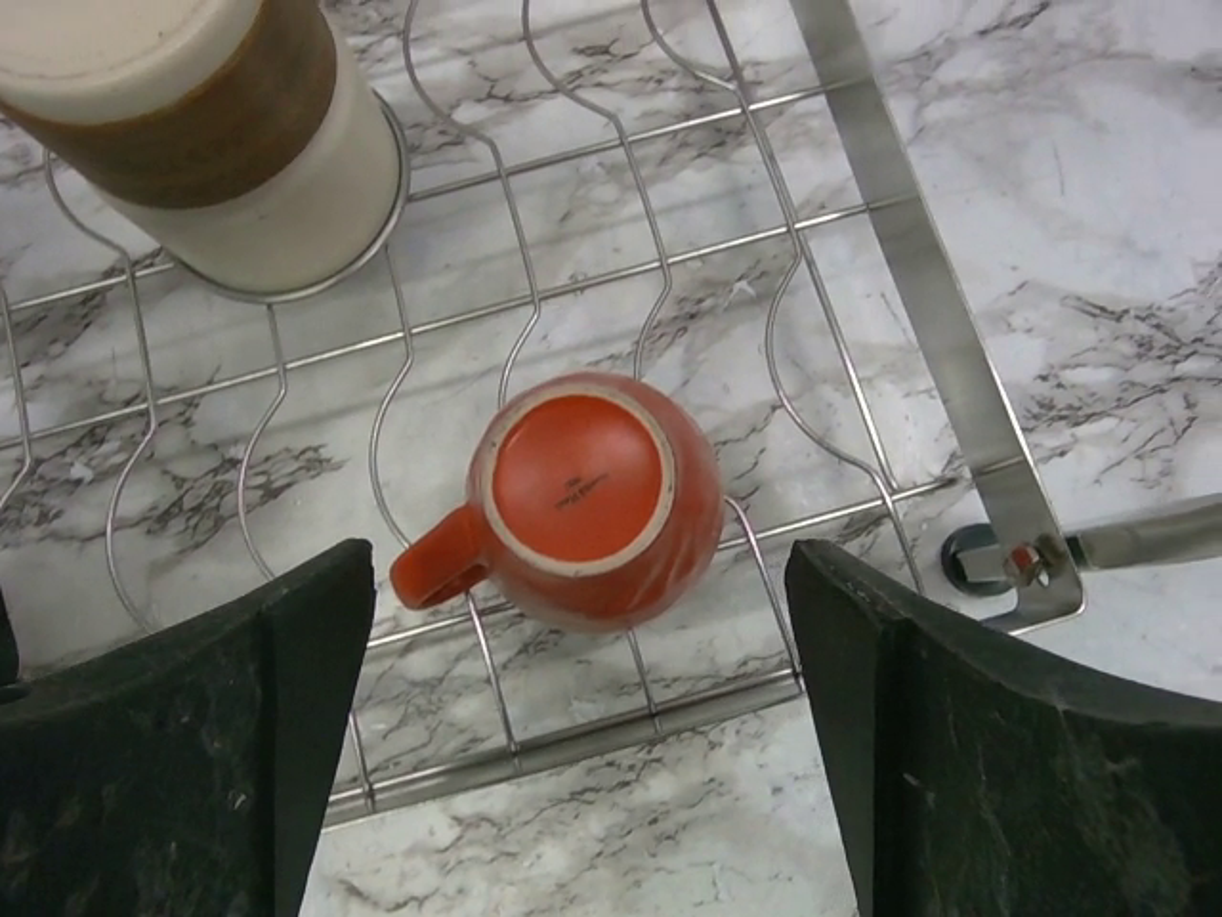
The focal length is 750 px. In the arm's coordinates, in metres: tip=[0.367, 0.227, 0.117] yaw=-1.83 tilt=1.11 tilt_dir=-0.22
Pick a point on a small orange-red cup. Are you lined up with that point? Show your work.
Small orange-red cup: pixel (583, 501)
Going straight down, the gripper lands at: (580, 554)
Gap right in the image: about 0.002 m
Gap up in the image: about 0.010 m
Image right, in the arm's axes = (cos(yaw), sin(yaw)) = (cos(-1.83), sin(-1.83)) = (-0.256, -0.967)
Image up, in the arm's axes = (-sin(yaw), cos(yaw)) = (0.967, -0.256)
Move = gap right * image right + gap up * image up = 0.002 * (-0.256, -0.967) + 0.010 * (0.967, -0.256) = (0.009, -0.004) m
Goal = tip + move = (0.367, 0.227) + (0.009, -0.004) = (0.376, 0.223) m
Length of the move = sqrt(0.009^2 + (-0.004)^2) = 0.010 m
Lined up (within 0.02 m)? 0.010 < 0.02, so yes
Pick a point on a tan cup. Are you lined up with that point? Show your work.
Tan cup: pixel (201, 134)
Going straight down, the gripper lands at: (580, 554)
Gap right in the image: about -0.075 m
Gap up in the image: about 0.083 m
Image right, in the arm's axes = (cos(yaw), sin(yaw)) = (cos(-1.83), sin(-1.83)) = (-0.256, -0.967)
Image up, in the arm's axes = (-sin(yaw), cos(yaw)) = (0.967, -0.256)
Move = gap right * image right + gap up * image up = -0.075 * (-0.256, -0.967) + 0.083 * (0.967, -0.256) = (0.099, 0.051) m
Goal = tip + move = (0.367, 0.227) + (0.099, 0.051) = (0.466, 0.278) m
Length of the move = sqrt(0.099^2 + 0.051^2) = 0.111 m
Lined up (within 0.02 m)? 0.111 >= 0.02, so no
